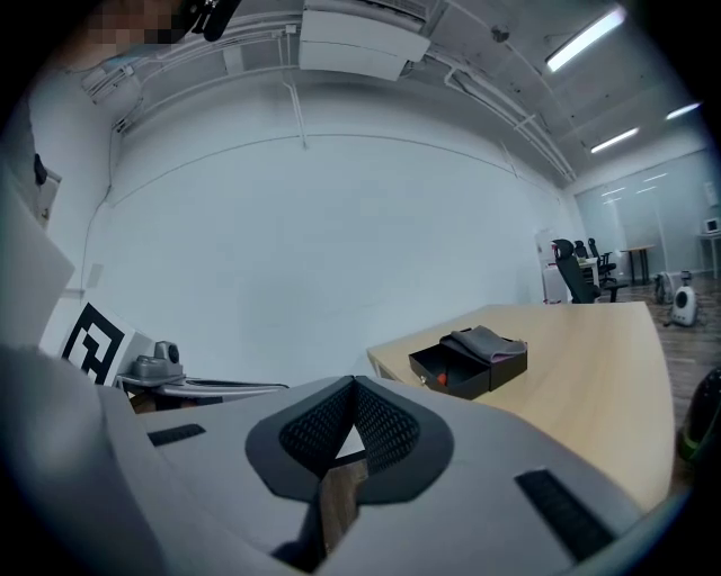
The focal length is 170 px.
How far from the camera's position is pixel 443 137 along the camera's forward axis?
1.16 metres

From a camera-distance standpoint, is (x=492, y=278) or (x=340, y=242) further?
(x=492, y=278)

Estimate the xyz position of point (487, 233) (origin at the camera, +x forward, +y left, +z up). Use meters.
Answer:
(1.160, -1.024, 0.446)

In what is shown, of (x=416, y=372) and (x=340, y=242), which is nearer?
(x=416, y=372)

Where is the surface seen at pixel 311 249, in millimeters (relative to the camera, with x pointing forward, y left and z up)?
(824, 248, 197)

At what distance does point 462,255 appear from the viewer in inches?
41.82

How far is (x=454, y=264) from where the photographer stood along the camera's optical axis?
1.04 meters

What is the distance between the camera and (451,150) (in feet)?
3.81

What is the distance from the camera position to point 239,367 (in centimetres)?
69.6

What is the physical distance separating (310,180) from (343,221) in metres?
0.31

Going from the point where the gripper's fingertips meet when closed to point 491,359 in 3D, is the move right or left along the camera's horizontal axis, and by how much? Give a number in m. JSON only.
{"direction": "right", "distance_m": 0.289}

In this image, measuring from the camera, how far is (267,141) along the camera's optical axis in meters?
0.79

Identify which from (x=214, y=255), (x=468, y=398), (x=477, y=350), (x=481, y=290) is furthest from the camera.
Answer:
(x=481, y=290)

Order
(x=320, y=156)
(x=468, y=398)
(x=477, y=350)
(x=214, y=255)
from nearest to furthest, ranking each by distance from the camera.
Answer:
1. (x=468, y=398)
2. (x=477, y=350)
3. (x=214, y=255)
4. (x=320, y=156)

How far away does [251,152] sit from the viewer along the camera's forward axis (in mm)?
765

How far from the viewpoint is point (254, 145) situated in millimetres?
769

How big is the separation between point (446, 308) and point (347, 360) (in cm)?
67.0

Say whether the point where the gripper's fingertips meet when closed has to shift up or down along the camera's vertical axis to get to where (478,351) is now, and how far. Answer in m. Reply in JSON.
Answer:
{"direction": "down", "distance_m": 0.107}

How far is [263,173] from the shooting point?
779 mm

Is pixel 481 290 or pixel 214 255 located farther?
pixel 481 290

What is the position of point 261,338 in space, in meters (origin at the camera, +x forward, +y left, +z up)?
(0.737, 0.477, -0.241)

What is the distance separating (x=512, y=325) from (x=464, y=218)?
86.4cm

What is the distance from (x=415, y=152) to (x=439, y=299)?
110.3 cm

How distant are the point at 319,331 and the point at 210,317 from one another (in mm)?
566

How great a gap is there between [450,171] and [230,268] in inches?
65.22

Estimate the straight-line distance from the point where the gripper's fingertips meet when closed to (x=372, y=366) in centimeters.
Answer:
83.5

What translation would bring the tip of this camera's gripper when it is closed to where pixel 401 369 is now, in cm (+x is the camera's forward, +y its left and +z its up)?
(44.4, -14.9, -23.1)
